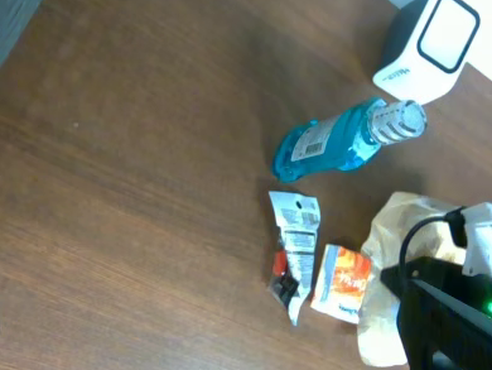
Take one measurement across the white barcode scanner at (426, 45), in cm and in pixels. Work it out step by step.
True size ≈ 10.4 cm
Edge pixels: (390, 27), (463, 64)
Size in pixels = √((463 - 390)² + (64 - 27)²) = 82 px
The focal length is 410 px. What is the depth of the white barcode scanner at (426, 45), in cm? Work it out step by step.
Distance from the camera = focal length × true size / size in pixels = 410 × 10.4 / 82 = 52.0 cm
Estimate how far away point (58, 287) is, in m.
0.37
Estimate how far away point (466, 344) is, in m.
0.07
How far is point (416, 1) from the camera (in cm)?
52.2
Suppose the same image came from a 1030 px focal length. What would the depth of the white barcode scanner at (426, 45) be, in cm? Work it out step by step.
Distance from the camera = focal length × true size / size in pixels = 1030 × 10.4 / 82 = 130.6 cm
